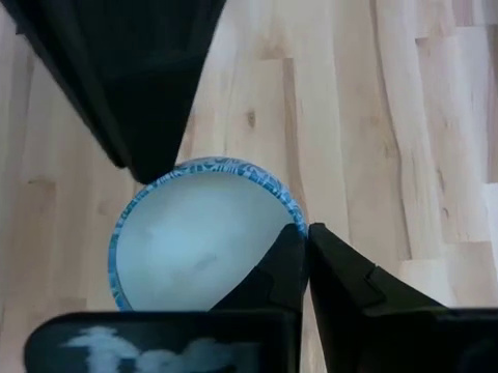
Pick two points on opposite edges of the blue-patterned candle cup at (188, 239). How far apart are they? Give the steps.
Actual span ≈ 5.9 cm
Edges: (114, 296), (272, 175)
Span in the image = √((272 - 114)² + (296 - 175)²) = 199 px
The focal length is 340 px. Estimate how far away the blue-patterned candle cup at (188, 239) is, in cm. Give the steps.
Depth = focal length · actual span / span in the image = 340 · 5.9 / 199 = 10.1 cm
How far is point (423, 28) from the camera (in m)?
0.36
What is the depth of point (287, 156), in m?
0.35
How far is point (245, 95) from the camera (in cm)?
36.6
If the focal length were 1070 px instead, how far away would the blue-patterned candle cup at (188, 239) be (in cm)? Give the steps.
Depth = focal length · actual span / span in the image = 1070 · 5.9 / 199 = 31.7 cm
